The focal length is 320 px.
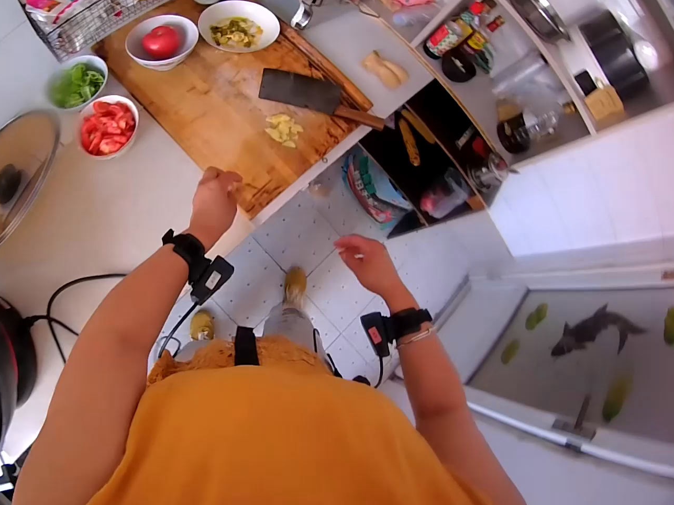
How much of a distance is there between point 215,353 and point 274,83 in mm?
552

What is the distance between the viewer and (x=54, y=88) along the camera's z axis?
380mm

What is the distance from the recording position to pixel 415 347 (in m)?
0.436

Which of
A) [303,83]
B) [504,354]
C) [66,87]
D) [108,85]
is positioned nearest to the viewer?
[66,87]

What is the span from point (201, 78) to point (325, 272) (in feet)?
3.184

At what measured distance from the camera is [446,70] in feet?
2.703

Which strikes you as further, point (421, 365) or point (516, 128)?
point (516, 128)

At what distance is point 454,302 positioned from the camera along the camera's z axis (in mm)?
1612

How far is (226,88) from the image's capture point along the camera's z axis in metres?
0.576

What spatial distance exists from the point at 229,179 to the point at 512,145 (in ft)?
2.897

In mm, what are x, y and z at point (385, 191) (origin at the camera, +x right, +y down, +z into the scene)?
(194, -234, 1222)

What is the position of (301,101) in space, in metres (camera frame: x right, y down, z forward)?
(-0.063, -0.322, 0.630)

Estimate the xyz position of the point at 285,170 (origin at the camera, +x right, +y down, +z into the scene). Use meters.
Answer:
(-0.096, -0.159, 0.604)

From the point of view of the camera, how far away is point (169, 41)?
473 millimetres

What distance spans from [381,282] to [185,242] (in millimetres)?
281

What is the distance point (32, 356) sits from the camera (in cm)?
37.8

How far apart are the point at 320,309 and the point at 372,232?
1.437 ft

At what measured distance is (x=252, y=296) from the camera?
1.270 m

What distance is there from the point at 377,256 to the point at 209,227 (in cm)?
24.5

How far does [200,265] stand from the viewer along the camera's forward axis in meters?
0.394

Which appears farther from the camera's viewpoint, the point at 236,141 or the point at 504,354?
the point at 504,354

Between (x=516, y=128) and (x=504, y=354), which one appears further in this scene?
(x=504, y=354)

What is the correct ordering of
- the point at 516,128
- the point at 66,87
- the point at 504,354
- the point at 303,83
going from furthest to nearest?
the point at 504,354
the point at 516,128
the point at 303,83
the point at 66,87
